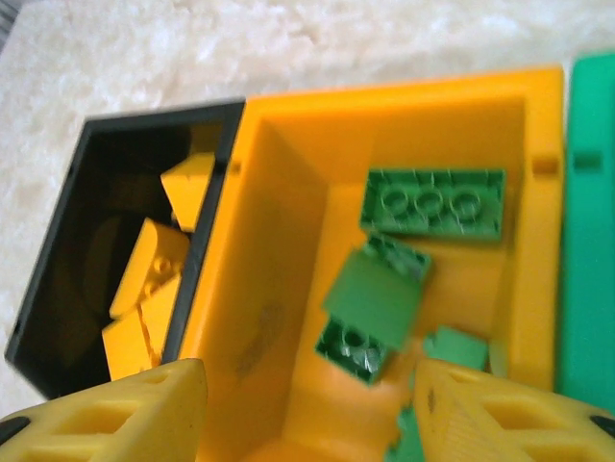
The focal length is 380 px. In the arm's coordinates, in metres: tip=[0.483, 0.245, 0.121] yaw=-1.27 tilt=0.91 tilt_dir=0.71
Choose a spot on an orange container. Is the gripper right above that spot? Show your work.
Orange container: pixel (281, 404)
Spot straight below the gripper: (406, 376)
Error right in the picture ≈ -0.063 m
Error up in the picture ≈ -0.014 m
Picture right, in the arm's axes = (cos(yaw), sin(yaw)) = (cos(-1.27), sin(-1.27)) = (0.296, -0.955)
Picture up, in the arm's axes = (-sin(yaw), cos(yaw)) = (0.955, 0.296)
Move = error right × picture right + error up × picture up = -0.063 × (0.296, -0.955) + (-0.014) × (0.955, 0.296) = (-0.032, 0.056) m
New position = tip + move = (0.483, 0.245) + (-0.032, 0.056) = (0.451, 0.301) m
Length of the move = √((-0.032)² + 0.056²) = 0.064 m
Lined up (within 0.02 m)? 0.064 ≥ 0.02, so no
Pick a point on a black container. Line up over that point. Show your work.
Black container: pixel (111, 190)
Spot straight below the gripper: (406, 376)
Error right in the picture ≈ -0.162 m
Error up in the picture ≈ 0.110 m
Picture right, in the arm's axes = (cos(yaw), sin(yaw)) = (cos(-1.27), sin(-1.27)) = (0.296, -0.955)
Picture up, in the arm's axes = (-sin(yaw), cos(yaw)) = (0.955, 0.296)
Move = error right × picture right + error up × picture up = -0.162 × (0.296, -0.955) + 0.110 × (0.955, 0.296) = (0.057, 0.187) m
New position = tip + move = (0.483, 0.245) + (0.057, 0.187) = (0.540, 0.432) m
Length of the move = √(0.057² + 0.187²) = 0.195 m
Lined up already (within 0.02 m)? 0.195 ≥ 0.02, so no
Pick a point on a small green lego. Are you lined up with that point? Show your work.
Small green lego: pixel (449, 202)
Spot straight below the gripper: (406, 376)
Error right in the picture ≈ 0.031 m
Error up in the picture ≈ 0.074 m
Picture right, in the arm's axes = (cos(yaw), sin(yaw)) = (cos(-1.27), sin(-1.27)) = (0.296, -0.955)
Picture up, in the arm's axes = (-sin(yaw), cos(yaw)) = (0.955, 0.296)
Move = error right × picture right + error up × picture up = 0.031 × (0.296, -0.955) + 0.074 × (0.955, 0.296) = (0.080, -0.008) m
New position = tip + move = (0.483, 0.245) + (0.080, -0.008) = (0.563, 0.237) m
Length of the move = √(0.080² + (-0.008)²) = 0.080 m
Lined up (within 0.02 m)? 0.080 ≥ 0.02, so no
